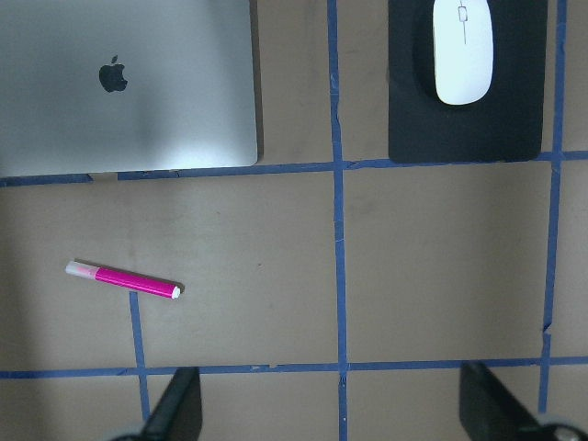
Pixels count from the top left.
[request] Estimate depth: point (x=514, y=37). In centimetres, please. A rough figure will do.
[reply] 45
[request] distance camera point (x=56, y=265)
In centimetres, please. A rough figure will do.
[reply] 51
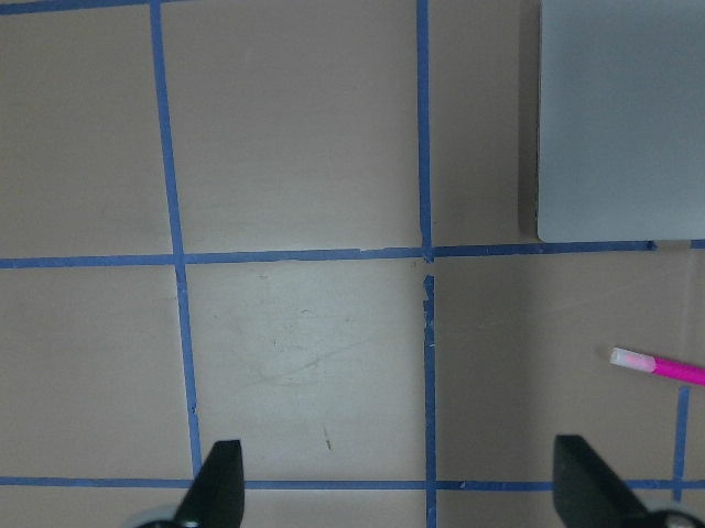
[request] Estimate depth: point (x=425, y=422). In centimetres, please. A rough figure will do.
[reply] 51
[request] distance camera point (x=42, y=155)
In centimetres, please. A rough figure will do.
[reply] 49
